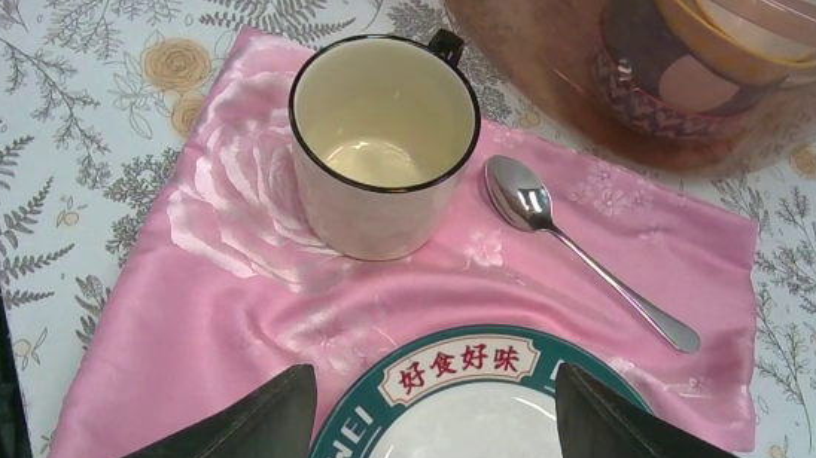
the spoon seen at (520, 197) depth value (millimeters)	350
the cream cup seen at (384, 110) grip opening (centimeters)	8
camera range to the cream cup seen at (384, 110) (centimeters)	32
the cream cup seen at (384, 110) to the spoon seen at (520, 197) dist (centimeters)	9
